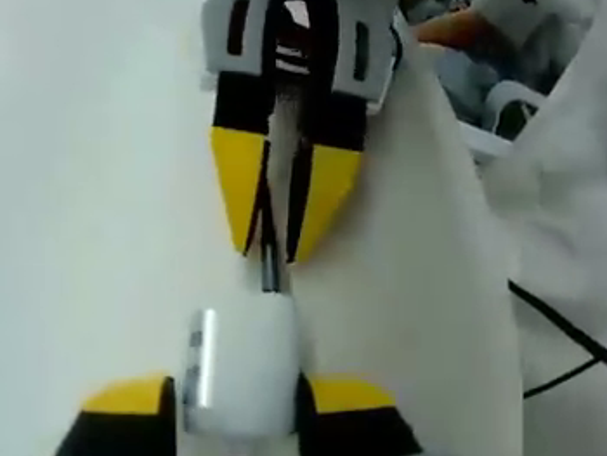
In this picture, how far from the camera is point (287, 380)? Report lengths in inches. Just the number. 4.0
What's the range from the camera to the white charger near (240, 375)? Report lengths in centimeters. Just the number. 9.8
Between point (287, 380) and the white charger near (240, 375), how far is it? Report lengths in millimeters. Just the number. 14
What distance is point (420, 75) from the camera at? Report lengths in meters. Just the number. 0.255
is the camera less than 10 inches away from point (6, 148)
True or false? true
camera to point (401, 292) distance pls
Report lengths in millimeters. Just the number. 166
